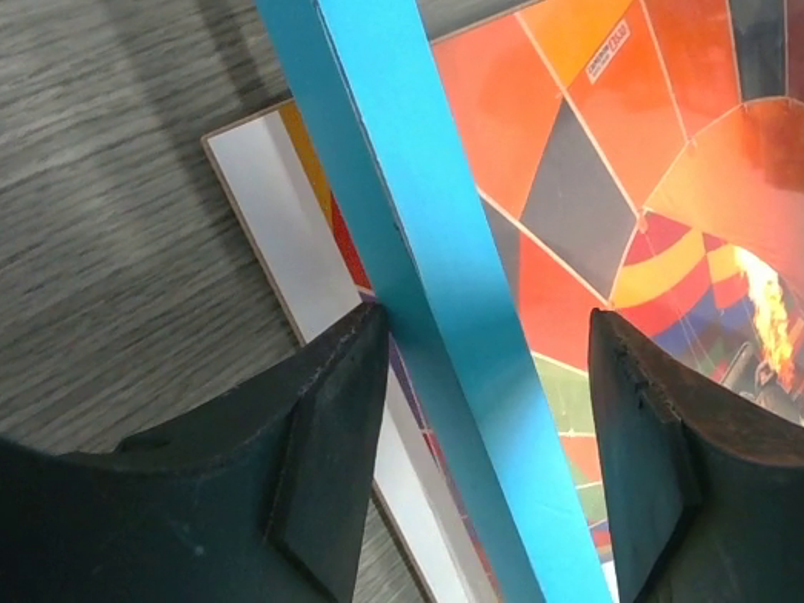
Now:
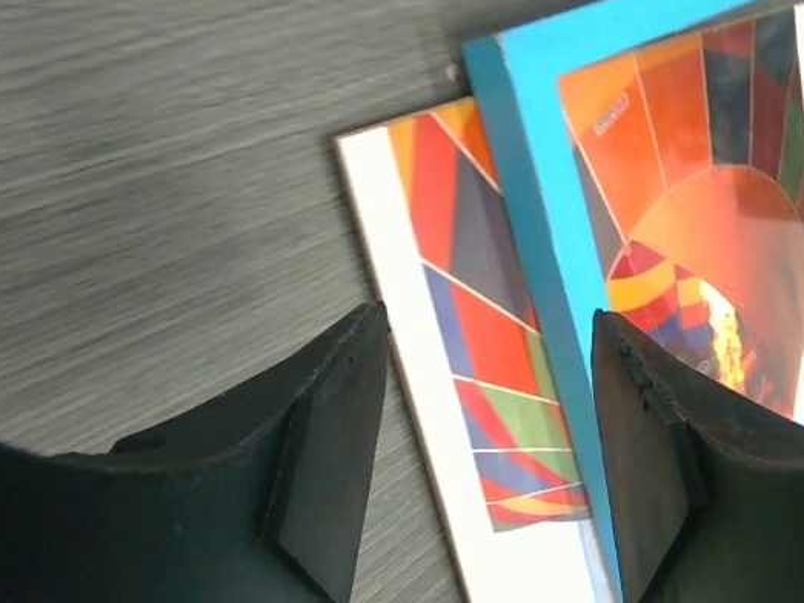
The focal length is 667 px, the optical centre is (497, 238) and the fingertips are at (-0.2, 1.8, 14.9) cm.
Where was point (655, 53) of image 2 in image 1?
out of view
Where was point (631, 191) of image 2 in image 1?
[641, 151]
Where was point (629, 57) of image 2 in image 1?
out of view
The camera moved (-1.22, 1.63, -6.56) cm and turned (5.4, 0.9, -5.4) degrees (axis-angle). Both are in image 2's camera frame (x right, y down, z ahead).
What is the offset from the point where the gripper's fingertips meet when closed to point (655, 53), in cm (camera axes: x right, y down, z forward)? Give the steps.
In image 1: out of view, so can't triangulate
Estimated depth: about 29.3 cm
Right of the camera = (x - centre x) * depth / focal length = (655 - 497) * 29.3 / 667 = 6.9 cm
Down from the camera = (y - centre y) * depth / focal length = (53 - 238) * 29.3 / 667 = -8.1 cm
From the fingertips = (right, down, depth) - fingertips = (6.9, -8.1, 29.3) - (-0.2, 1.8, 14.9) = (7.1, -9.9, 14.4) cm
Would the fingertips close on that exact spot? no
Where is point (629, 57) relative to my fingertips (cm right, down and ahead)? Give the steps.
In image 1: out of view, so can't triangulate
Estimated depth: about 28.3 cm
Right of the camera = (x - centre x) * depth / focal length = (629 - 497) * 28.3 / 667 = 5.6 cm
Down from the camera = (y - centre y) * depth / focal length = (57 - 238) * 28.3 / 667 = -7.7 cm
From the fingertips = (right, down, depth) - fingertips = (5.6, -7.7, 28.3) - (-0.2, 1.8, 14.9) = (5.8, -9.5, 13.4) cm
Would the fingertips close on that exact spot? no
